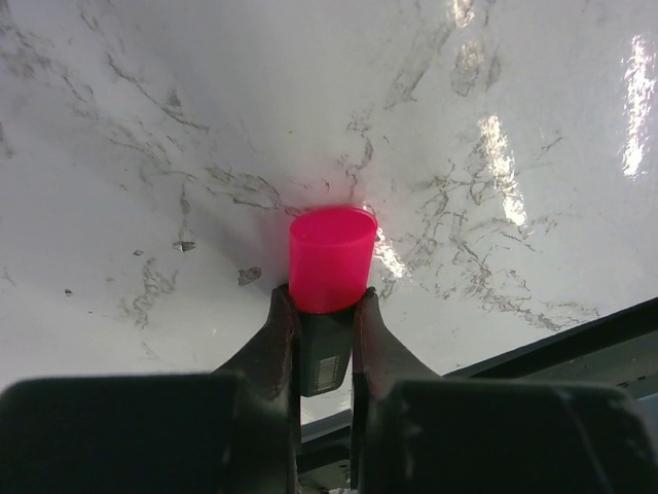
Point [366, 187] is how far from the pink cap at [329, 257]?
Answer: 25 mm
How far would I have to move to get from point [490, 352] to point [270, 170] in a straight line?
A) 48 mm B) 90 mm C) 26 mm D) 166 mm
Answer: D
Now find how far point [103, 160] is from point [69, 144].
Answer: 8 mm
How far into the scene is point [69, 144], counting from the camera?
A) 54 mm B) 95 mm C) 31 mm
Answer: B
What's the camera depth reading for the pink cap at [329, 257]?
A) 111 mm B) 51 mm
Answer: A
